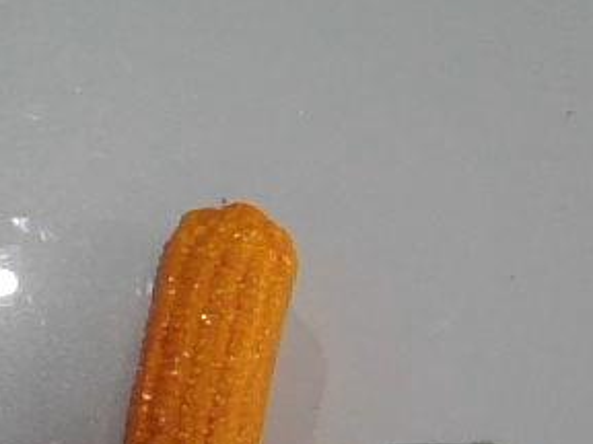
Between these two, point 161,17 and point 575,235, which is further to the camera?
point 161,17

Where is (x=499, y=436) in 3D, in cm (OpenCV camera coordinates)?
(6.6, 7.1, 34.3)

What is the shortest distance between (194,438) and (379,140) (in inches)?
6.45

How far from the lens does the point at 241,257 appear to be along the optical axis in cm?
32.5

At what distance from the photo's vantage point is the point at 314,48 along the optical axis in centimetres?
43.8

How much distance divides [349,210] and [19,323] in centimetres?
13.1

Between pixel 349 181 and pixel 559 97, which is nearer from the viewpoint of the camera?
pixel 349 181

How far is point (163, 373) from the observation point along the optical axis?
30.5 cm

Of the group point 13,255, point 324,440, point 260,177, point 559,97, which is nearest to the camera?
point 324,440

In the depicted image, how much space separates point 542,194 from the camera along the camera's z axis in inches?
15.78

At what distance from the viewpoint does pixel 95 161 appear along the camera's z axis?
39.7 centimetres

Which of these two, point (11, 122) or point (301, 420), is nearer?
point (301, 420)

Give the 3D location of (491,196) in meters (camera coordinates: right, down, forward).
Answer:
(0.073, -0.010, 0.399)

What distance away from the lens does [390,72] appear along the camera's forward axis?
432 mm

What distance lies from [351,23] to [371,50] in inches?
0.69

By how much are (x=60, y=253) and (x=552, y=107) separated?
20.5 centimetres

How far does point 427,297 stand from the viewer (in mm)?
371

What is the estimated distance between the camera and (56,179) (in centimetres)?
39.1

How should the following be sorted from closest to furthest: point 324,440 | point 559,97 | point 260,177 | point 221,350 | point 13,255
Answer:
point 221,350 < point 324,440 < point 13,255 < point 260,177 < point 559,97

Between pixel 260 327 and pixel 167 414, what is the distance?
0.137ft

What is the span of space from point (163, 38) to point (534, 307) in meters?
0.19

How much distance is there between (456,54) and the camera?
0.44 meters

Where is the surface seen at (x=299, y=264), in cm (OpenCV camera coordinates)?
(0.1, 1.6, 37.6)
